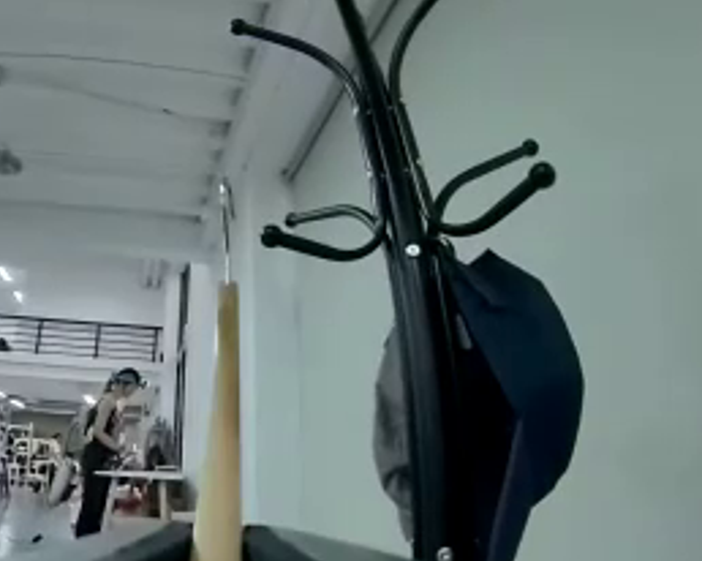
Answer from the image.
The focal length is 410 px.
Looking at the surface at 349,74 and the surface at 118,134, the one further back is the surface at 118,134.
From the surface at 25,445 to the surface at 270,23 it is 3.9m.
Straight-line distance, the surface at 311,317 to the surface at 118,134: 1.6m.
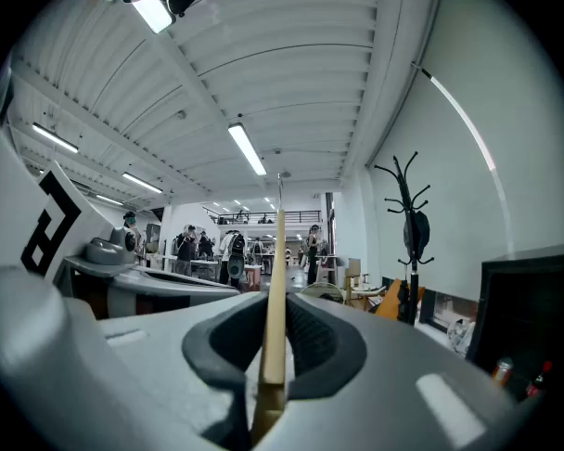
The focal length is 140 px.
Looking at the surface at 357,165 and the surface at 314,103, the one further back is the surface at 357,165.
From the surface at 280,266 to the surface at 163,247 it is 6.0m.
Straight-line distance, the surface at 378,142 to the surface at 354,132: 0.4m.
